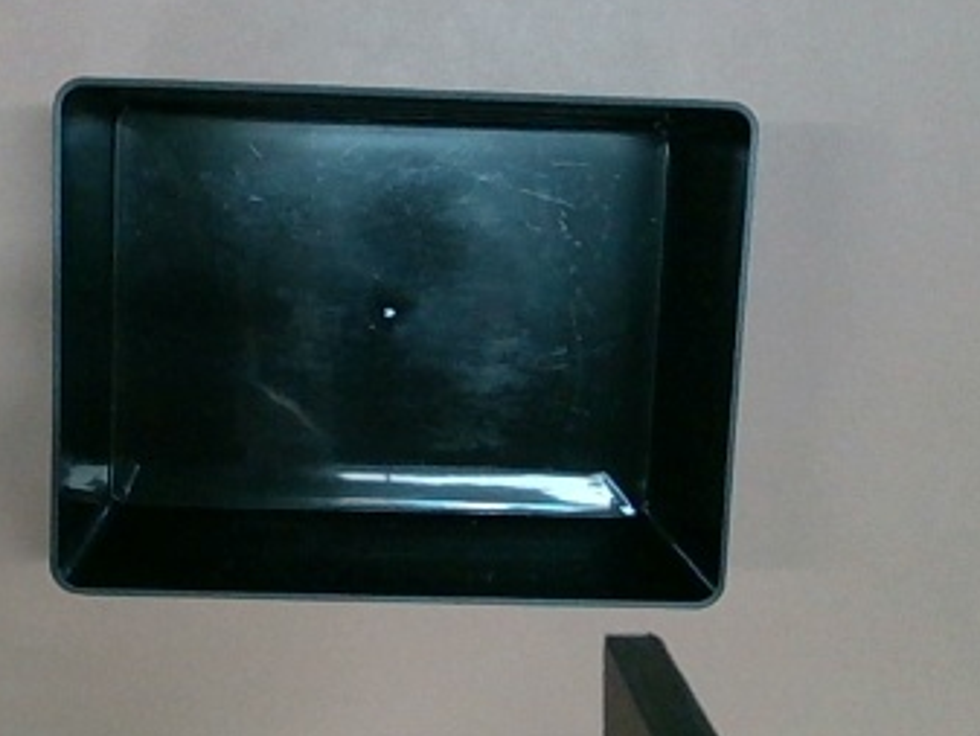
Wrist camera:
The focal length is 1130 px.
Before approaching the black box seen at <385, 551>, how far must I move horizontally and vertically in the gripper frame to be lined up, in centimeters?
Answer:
Right 3.4 cm, down 14.9 cm
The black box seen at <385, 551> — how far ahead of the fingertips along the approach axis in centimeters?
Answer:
~41.1 cm
